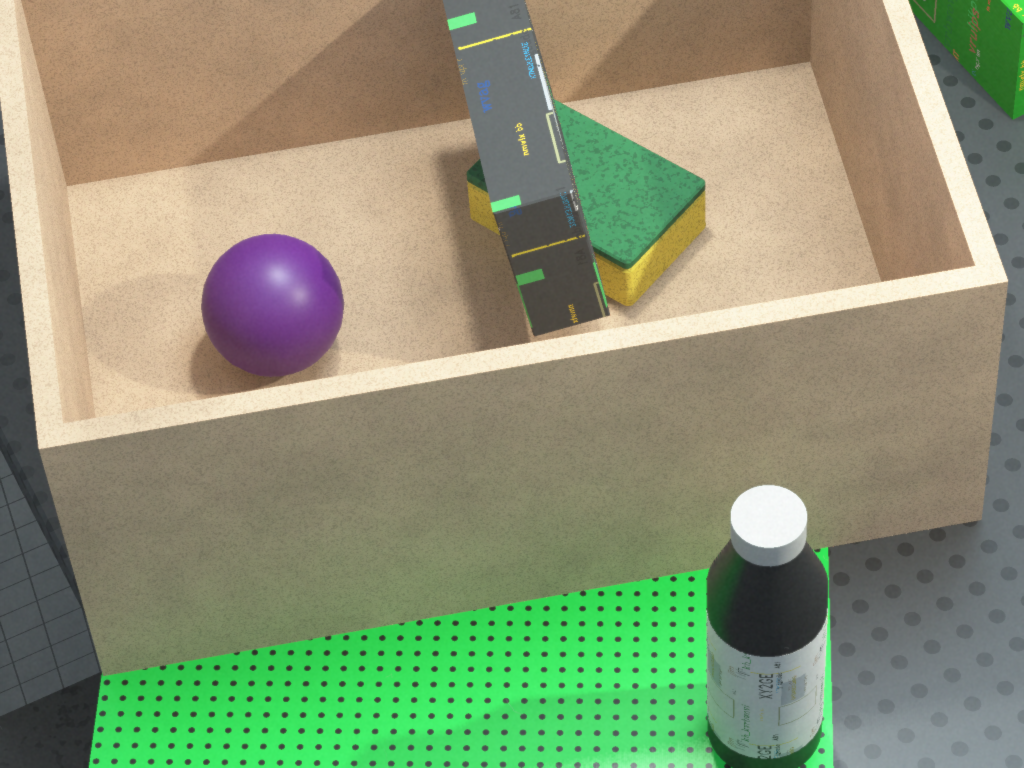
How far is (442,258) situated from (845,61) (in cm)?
21.5

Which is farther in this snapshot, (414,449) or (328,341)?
(328,341)

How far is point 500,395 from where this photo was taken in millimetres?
1317

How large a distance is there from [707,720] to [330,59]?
1.282 ft

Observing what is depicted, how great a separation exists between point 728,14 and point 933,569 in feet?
1.034

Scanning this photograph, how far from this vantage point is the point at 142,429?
4.245ft

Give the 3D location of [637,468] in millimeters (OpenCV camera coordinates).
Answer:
(54, 36, 1374)

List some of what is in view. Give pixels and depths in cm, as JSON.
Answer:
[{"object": "ball", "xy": [272, 305], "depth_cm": 147.0}]

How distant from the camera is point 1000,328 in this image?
134.1 centimetres

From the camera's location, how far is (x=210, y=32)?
5.029ft

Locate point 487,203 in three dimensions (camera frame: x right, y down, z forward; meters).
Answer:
(-0.012, -0.087, 1.549)

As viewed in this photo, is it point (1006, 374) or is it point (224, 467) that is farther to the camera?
point (1006, 374)

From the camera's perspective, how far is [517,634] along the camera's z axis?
1427 mm

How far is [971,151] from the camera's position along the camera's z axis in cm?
158.6

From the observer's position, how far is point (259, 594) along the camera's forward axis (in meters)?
1.397

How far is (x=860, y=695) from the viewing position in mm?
1399

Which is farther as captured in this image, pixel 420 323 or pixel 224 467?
pixel 420 323

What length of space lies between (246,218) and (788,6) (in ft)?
0.943
